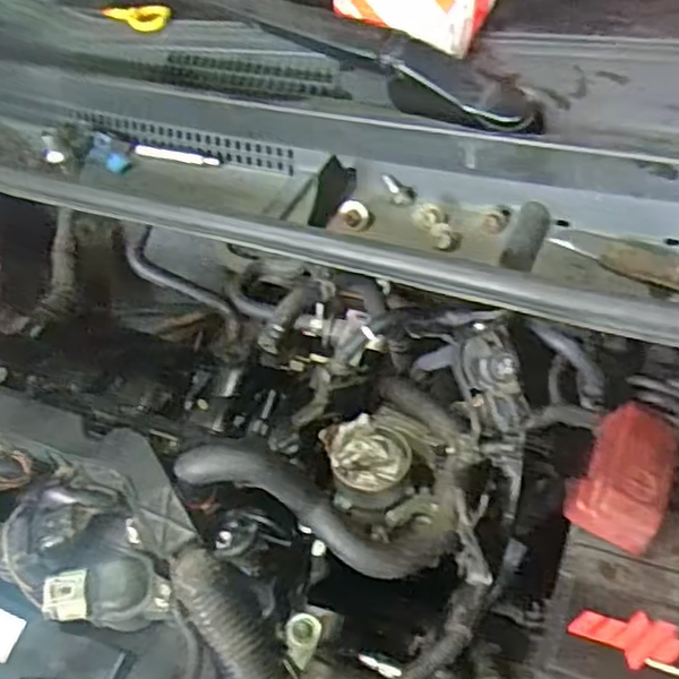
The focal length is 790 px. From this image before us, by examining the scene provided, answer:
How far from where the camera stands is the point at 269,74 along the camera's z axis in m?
0.612

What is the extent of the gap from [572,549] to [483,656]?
1.078 feet

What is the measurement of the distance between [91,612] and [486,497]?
10.64 inches

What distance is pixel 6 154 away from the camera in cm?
65.7

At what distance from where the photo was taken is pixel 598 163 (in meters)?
0.464

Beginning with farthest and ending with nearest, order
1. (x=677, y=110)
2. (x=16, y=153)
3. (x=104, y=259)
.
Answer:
(x=104, y=259) → (x=16, y=153) → (x=677, y=110)

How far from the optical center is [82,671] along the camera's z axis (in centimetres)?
48.8

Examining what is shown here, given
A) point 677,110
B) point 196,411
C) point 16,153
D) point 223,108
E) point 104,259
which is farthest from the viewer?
point 104,259

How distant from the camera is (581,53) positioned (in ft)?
1.745

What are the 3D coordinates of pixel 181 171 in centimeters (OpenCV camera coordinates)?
(-12.0, -12.8, 59.6)

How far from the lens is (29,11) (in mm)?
782

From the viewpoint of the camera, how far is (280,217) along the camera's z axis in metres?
0.524

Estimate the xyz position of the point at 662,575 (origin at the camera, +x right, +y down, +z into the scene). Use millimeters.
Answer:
(173, 126, 426)

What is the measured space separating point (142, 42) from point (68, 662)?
488mm

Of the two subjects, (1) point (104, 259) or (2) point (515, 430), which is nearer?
(2) point (515, 430)

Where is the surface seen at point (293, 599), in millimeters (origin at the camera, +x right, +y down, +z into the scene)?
(-30, 172, 528)

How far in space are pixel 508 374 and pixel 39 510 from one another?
0.335 m

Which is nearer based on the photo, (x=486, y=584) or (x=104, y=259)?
(x=486, y=584)

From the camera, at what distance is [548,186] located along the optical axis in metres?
0.491

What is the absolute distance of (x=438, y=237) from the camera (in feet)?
1.611

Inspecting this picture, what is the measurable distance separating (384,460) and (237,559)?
0.472 ft

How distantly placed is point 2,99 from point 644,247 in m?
0.579
